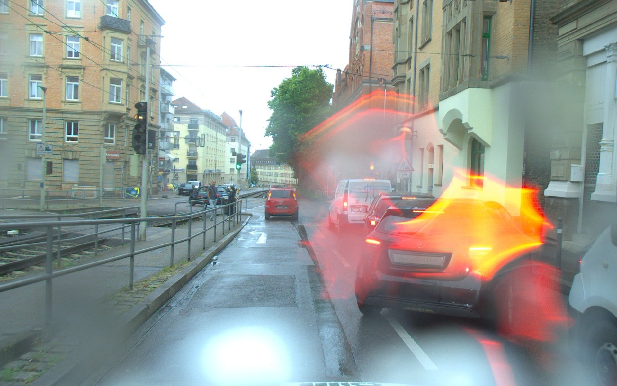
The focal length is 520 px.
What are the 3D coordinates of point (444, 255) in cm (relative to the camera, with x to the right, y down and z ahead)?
(139, 67, 553)

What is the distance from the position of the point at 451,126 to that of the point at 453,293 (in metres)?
15.7

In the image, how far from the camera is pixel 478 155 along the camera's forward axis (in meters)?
20.2

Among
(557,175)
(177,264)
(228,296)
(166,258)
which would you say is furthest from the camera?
(557,175)

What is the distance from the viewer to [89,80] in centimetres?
4747

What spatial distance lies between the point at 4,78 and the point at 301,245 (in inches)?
1774

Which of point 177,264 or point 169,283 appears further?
point 177,264

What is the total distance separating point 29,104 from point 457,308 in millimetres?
50807

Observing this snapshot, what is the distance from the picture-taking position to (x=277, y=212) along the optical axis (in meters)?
25.0

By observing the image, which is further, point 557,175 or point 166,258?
point 557,175

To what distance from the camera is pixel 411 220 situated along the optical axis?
582 cm

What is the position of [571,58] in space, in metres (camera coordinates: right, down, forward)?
(6.25, -3.05, 12.59)

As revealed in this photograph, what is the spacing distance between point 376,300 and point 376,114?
4983 cm

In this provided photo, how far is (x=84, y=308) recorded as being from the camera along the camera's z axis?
5.34 metres

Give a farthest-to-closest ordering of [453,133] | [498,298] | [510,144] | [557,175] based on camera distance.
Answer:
[453,133], [510,144], [557,175], [498,298]

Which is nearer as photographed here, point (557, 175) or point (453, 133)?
point (557, 175)

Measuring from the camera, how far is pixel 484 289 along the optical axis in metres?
5.38

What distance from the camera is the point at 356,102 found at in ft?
198

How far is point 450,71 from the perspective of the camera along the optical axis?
20.3 metres

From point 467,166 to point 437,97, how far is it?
17.3ft

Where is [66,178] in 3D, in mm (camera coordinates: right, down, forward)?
(-22907, -990, 47987)

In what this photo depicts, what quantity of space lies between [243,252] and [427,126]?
16.5m

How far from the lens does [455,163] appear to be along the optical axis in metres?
21.6
